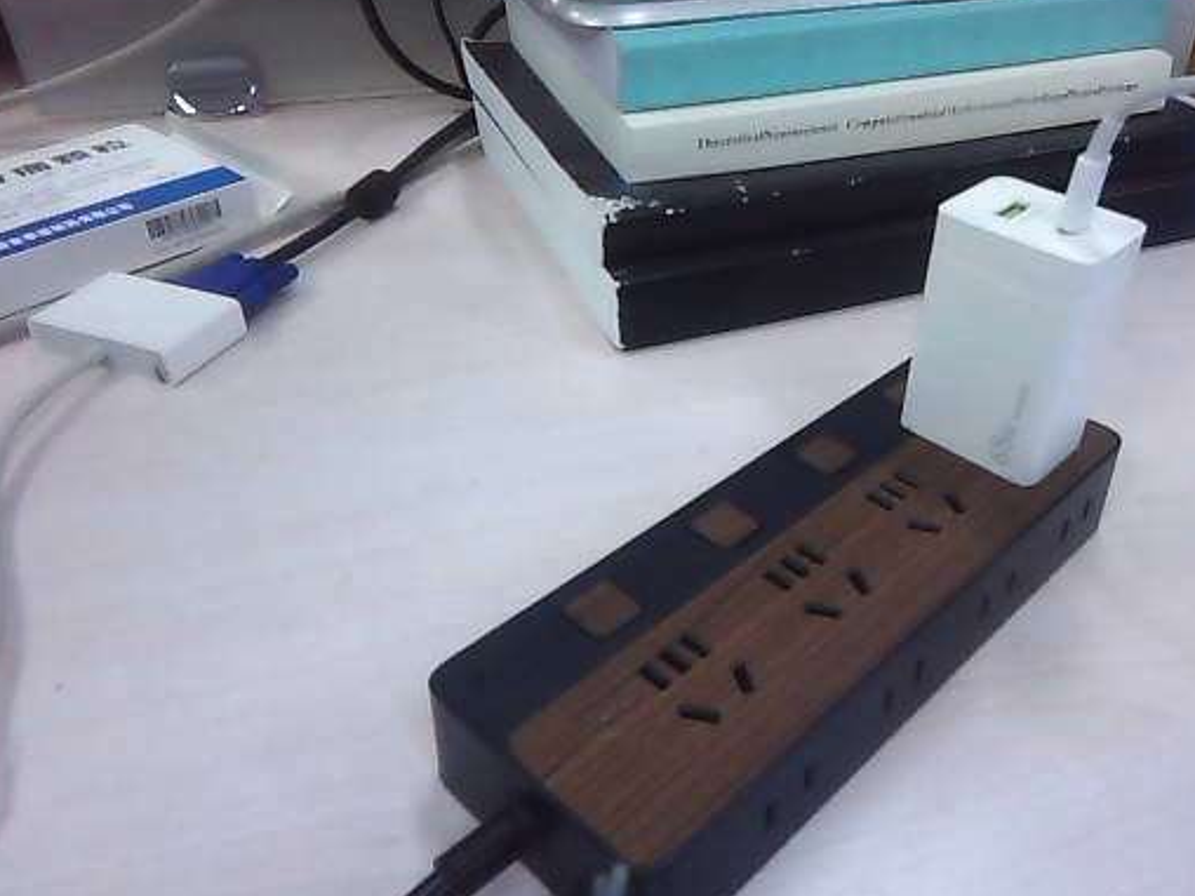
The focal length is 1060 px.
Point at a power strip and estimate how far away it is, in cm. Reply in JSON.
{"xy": [765, 669], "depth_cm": 23.1}
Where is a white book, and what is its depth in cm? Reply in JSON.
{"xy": [880, 121], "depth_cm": 42.1}
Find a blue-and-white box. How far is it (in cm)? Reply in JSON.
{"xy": [78, 205], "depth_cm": 42.1}
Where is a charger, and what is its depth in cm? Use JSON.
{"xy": [1012, 330], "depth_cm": 26.6}
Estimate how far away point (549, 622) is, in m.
0.24
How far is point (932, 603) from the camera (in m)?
0.25
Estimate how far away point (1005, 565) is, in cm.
26.6
